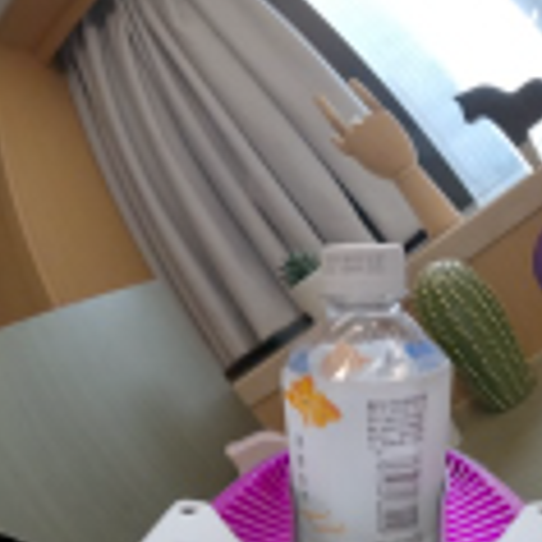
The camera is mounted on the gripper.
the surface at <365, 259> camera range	11.0 centimetres.
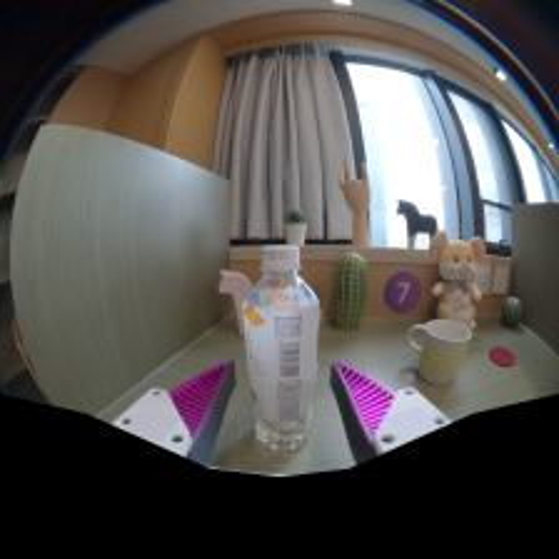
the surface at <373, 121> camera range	95.4 centimetres.
